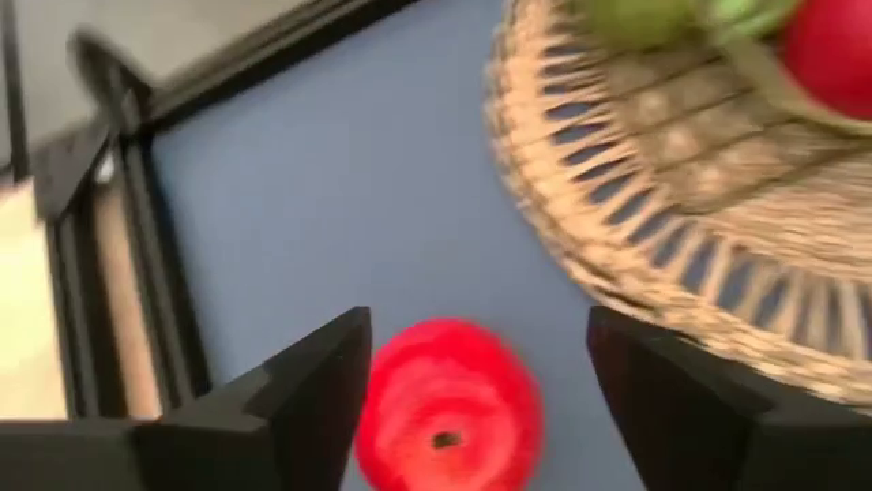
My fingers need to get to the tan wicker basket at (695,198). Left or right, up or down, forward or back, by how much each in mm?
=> The move is 117 mm right, 5 mm up and 118 mm forward.
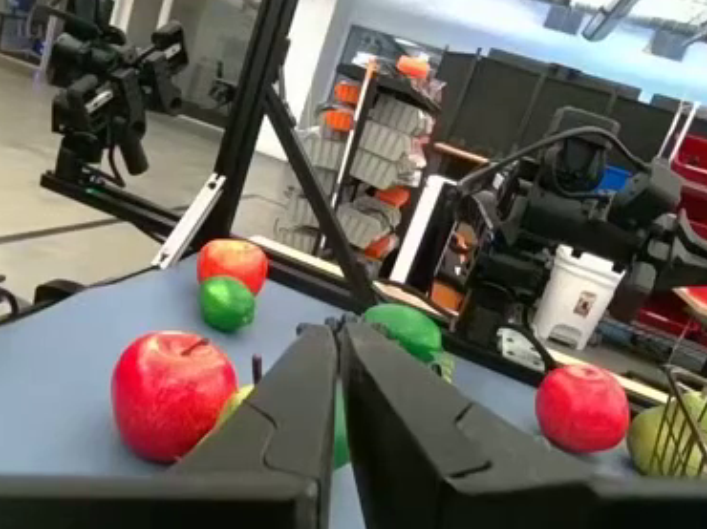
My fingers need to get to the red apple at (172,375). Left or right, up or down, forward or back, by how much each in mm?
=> The move is 72 mm left, 149 mm down and 220 mm forward.
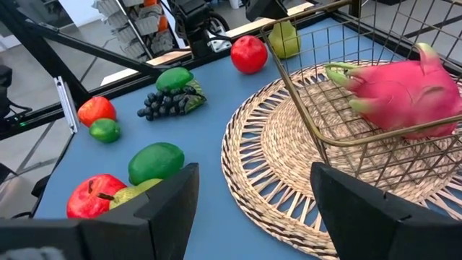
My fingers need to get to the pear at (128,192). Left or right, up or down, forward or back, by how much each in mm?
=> The move is 123 mm left, 97 mm down and 118 mm forward.
